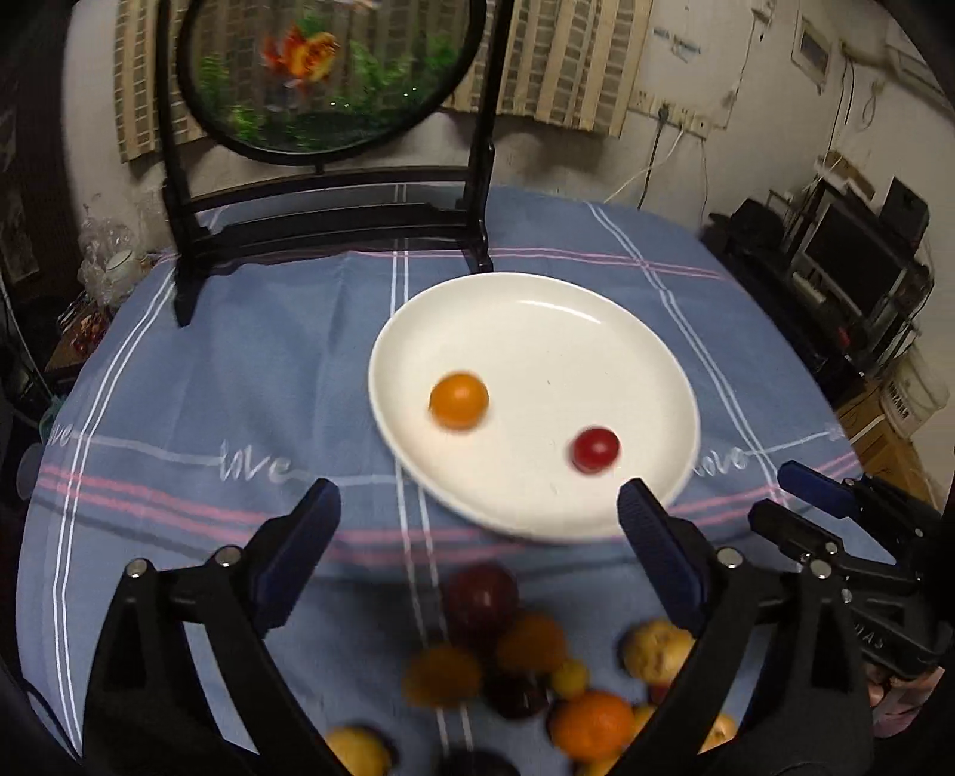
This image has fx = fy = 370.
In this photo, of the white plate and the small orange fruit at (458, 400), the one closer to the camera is the small orange fruit.
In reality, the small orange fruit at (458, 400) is 0.039 m wide.
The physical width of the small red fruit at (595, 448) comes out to 0.034 m.
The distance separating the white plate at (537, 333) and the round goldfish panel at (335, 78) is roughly 0.317 m.
